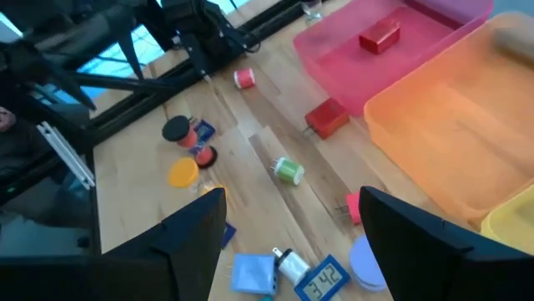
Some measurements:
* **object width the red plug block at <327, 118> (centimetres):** 5.9
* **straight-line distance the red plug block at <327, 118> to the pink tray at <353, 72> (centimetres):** 12.6
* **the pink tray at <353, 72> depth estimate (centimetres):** 48.9
